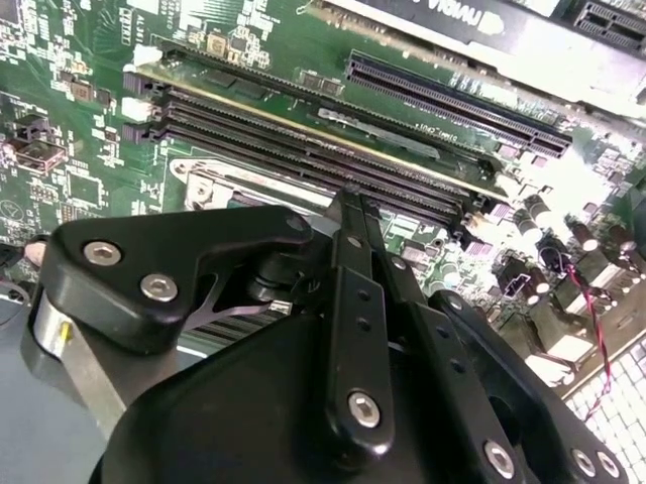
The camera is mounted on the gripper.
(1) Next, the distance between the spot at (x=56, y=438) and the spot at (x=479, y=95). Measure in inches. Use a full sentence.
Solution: Going straight from the spot at (x=56, y=438) to the spot at (x=479, y=95) covers 9.7 inches.
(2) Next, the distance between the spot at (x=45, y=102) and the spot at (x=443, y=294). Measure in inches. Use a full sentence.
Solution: Going straight from the spot at (x=45, y=102) to the spot at (x=443, y=294) covers 7.1 inches.
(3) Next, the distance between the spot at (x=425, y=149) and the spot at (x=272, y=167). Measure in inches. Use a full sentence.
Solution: Going straight from the spot at (x=425, y=149) to the spot at (x=272, y=167) covers 2.5 inches.
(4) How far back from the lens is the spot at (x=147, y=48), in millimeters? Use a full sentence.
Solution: In camera coordinates, the spot at (x=147, y=48) has a depth of 137 millimeters.
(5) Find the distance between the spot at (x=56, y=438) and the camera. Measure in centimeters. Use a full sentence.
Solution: The distance from the camera to the spot at (x=56, y=438) is 19.2 centimeters.
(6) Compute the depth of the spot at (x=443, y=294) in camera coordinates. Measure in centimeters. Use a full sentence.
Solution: The camera sees the spot at (x=443, y=294) at a depth of 12.0 centimeters.
